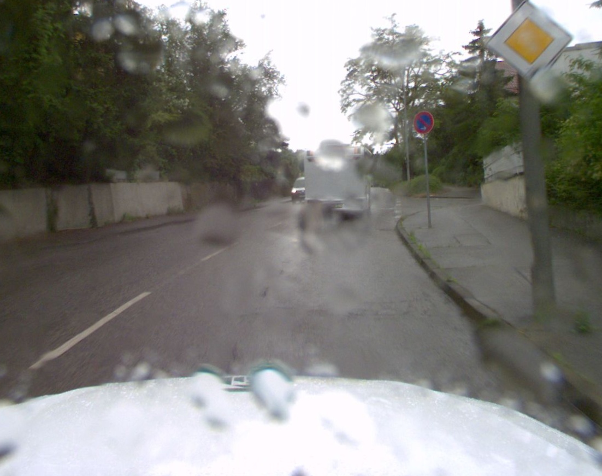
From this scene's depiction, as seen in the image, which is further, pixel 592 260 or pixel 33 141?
pixel 33 141

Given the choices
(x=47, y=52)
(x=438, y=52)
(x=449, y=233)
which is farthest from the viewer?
(x=449, y=233)

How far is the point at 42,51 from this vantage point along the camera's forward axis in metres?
10.3

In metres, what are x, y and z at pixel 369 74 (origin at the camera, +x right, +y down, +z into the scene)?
(6.24, -15.53, 50.30)

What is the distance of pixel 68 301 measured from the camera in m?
6.72

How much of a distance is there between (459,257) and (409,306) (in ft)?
10.4

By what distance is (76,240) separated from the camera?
12826 millimetres

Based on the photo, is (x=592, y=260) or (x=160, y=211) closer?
(x=592, y=260)

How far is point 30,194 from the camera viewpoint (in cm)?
1417

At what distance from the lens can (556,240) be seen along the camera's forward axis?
35.1 feet

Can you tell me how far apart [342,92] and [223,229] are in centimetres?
3909

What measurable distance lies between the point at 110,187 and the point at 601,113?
15223 millimetres

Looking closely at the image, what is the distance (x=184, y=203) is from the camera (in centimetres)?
2532

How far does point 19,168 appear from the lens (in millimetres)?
13688

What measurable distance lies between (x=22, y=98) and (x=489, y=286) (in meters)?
9.52

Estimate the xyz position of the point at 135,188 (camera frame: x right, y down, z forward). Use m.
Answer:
(-6.73, -1.94, 20.52)

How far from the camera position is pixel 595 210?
1048cm

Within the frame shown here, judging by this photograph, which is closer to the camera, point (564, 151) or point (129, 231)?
point (564, 151)

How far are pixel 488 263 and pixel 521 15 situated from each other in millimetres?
4376

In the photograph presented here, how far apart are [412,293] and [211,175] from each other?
23.5 m

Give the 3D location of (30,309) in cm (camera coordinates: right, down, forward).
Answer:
(-333, 86, 624)

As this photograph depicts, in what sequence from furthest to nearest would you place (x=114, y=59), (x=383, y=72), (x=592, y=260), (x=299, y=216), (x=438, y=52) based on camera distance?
(x=383, y=72) > (x=299, y=216) > (x=114, y=59) > (x=592, y=260) > (x=438, y=52)

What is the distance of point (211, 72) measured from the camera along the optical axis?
101 ft
